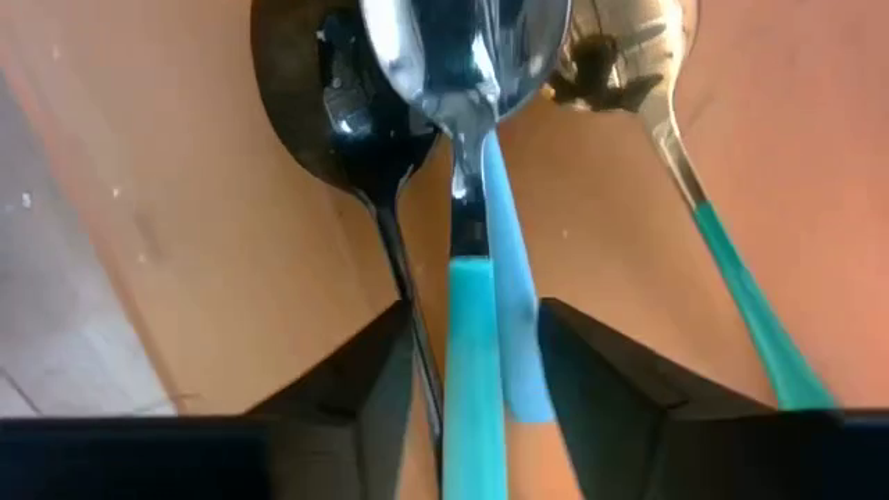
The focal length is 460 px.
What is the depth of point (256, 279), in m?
0.136
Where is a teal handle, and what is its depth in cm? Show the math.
Position in the image: (474, 460)
Opposite edges: (446, 378), (499, 378)
Apparent span = 499 - 446 = 53 px
True span ~ 1.1 cm
Depth = focal length * true span / apparent span = 460 * 1.1 / 53 = 9.5 cm
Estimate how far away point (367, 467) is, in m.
0.063
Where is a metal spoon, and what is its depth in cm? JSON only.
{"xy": [631, 35], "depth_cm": 10.1}
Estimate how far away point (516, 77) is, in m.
0.084
